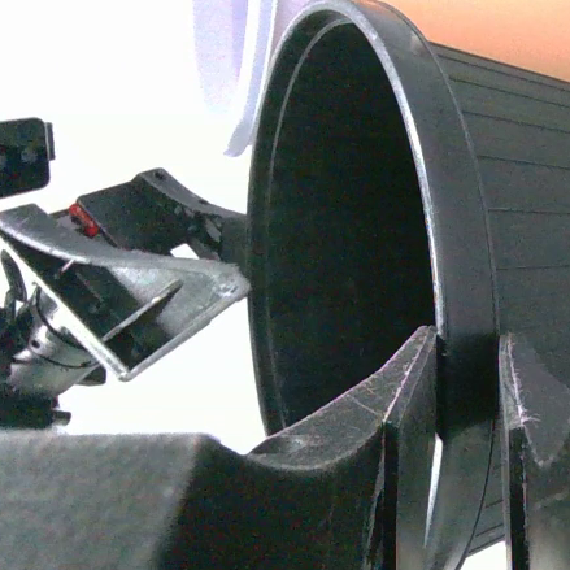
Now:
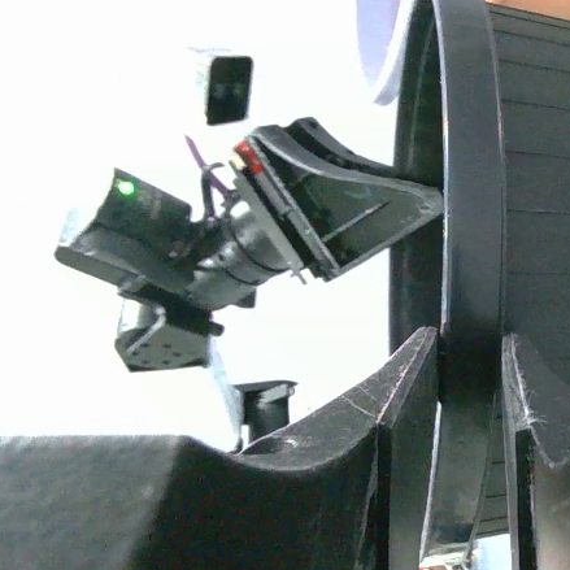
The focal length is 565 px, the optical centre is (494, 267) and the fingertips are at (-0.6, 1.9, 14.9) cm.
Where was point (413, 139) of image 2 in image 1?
[272, 176]
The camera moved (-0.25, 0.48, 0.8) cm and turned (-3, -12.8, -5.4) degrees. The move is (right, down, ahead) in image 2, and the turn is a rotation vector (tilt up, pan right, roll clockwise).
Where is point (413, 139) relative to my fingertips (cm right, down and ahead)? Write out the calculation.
Match in image 1: (272, 176)
Lens distortion: too large to triangulate
Estimated depth ≈ 33.4 cm
Right of the camera = (x - centre x) * depth / focal length = (413 - 494) * 33.4 / 565 = -4.8 cm
Down from the camera = (y - centre y) * depth / focal length = (139 - 267) * 33.4 / 565 = -7.6 cm
From the fingertips = (right, down, depth) - fingertips = (-4.8, -7.6, 33.4) - (-0.6, 1.9, 14.9) = (-4.2, -9.5, 18.5) cm
Between the fingers? no
